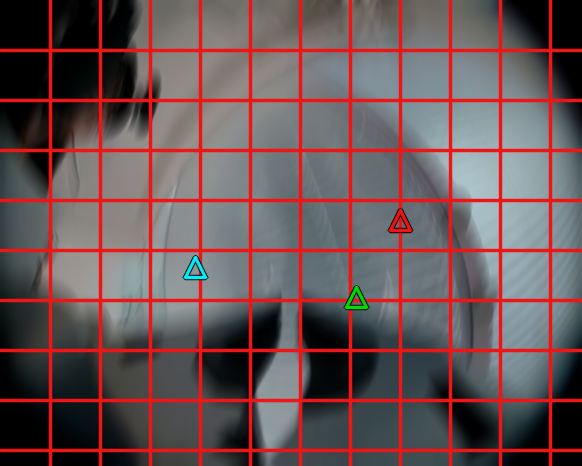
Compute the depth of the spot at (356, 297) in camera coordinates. About 17.1 centimetres
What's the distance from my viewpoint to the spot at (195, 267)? About 39.9 centimetres
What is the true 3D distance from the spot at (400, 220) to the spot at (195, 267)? About 54.4 centimetres
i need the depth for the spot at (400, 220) About 16.6 centimetres
